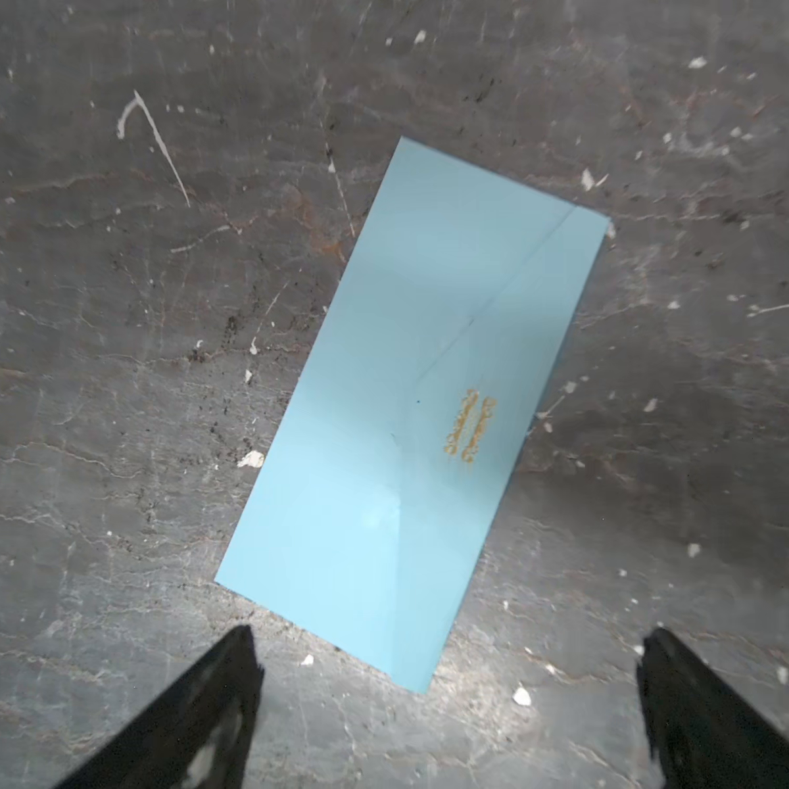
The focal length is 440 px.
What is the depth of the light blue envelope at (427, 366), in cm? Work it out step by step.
True size ≈ 21.9 cm
Endpoints: (320, 636), (503, 177)
Size in pixels = √((503 - 320)² + (636 - 177)²) = 494 px
Depth = focal length · true size / size in pixels = 440 · 21.9 / 494 = 19.5 cm
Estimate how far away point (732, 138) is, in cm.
21.0
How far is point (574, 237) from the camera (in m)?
0.208
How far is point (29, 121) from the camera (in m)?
0.240
